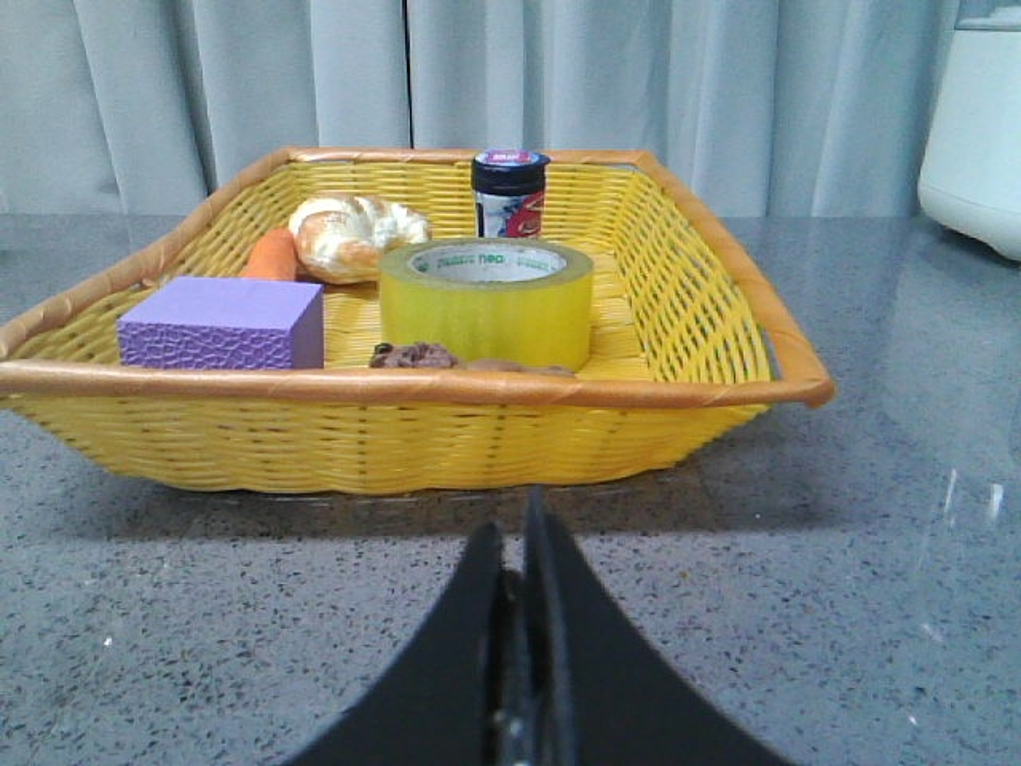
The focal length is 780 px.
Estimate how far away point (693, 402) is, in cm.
25.1
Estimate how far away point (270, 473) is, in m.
0.28
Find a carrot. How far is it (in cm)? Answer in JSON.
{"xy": [273, 256], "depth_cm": 45.0}
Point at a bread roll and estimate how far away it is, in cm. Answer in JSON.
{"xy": [354, 232], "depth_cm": 49.5}
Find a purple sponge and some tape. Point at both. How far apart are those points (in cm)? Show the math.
Purple sponge: pixel (225, 323), depth ≈ 28.1 cm
Tape: pixel (487, 299), depth ≈ 35.7 cm
Offset across the image ≈ 9.3 cm
Depth offset = 35.7 − 28.1 = 7.6 cm
Total distance = √(offset across the image² + depth offset²) = √(9.3² + 7.6²) = 12.0 cm
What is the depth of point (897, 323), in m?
0.48
